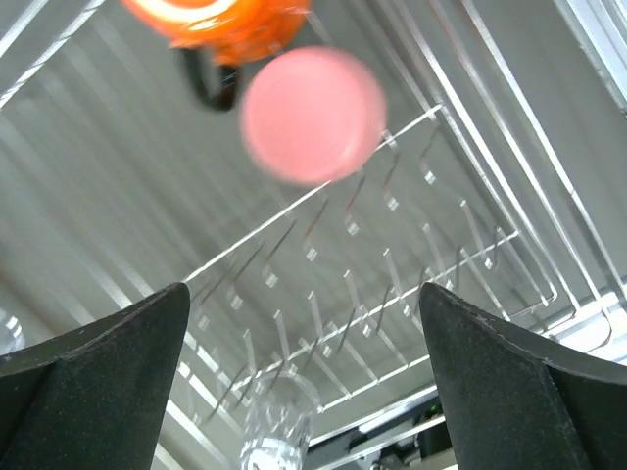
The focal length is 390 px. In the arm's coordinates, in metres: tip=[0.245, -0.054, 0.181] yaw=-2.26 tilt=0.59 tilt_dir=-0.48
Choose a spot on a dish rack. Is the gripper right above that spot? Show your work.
Dish rack: pixel (312, 294)
Where the gripper would land: (336, 202)
Gap right in the picture: about -0.020 m
Gap up in the picture: about -0.085 m
Picture right, in the arm's axes = (cos(yaw), sin(yaw)) = (cos(-2.26), sin(-2.26)) = (-0.636, -0.772)
Picture up, in the arm's axes = (-sin(yaw), cos(yaw)) = (0.772, -0.636)
Move = gap right * picture right + gap up * picture up = -0.020 * (-0.636, -0.772) + (-0.085) * (0.772, -0.636) = (-0.053, 0.070) m
New position = tip + move = (0.245, -0.054) + (-0.053, 0.070) = (0.192, 0.016) m
Length of the move = sqrt((-0.053)^2 + 0.070^2) = 0.088 m
Lined up (within 0.02 m)? 0.088 >= 0.02, so no
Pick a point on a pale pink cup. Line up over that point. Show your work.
Pale pink cup: pixel (314, 107)
Where the gripper would land: (336, 202)
Gap right in the picture: about 0.000 m
Gap up in the picture: about 0.069 m
Picture right, in the arm's axes = (cos(yaw), sin(yaw)) = (cos(-2.26), sin(-2.26)) = (-0.636, -0.772)
Picture up, in the arm's axes = (-sin(yaw), cos(yaw)) = (0.772, -0.636)
Move = gap right * picture right + gap up * picture up = 0.000 * (-0.636, -0.772) + 0.069 * (0.772, -0.636) = (0.053, -0.044) m
New position = tip + move = (0.245, -0.054) + (0.053, -0.044) = (0.298, -0.098) m
Length of the move = sqrt(0.053^2 + (-0.044)^2) = 0.069 m
Lined up already (within 0.02 m)? 0.069 >= 0.02, so no
